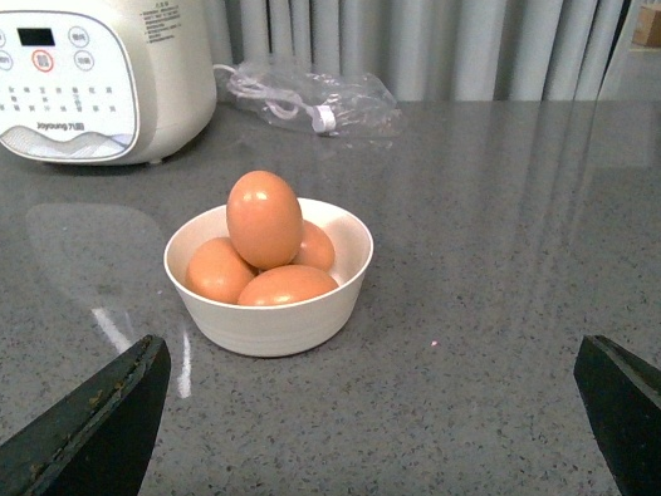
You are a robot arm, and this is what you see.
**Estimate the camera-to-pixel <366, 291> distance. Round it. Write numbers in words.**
Thirty-two centimetres.

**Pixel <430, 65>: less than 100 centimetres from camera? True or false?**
True.

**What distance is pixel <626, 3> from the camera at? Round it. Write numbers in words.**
Sixty-six centimetres.

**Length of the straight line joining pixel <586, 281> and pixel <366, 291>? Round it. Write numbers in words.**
Fifteen centimetres.

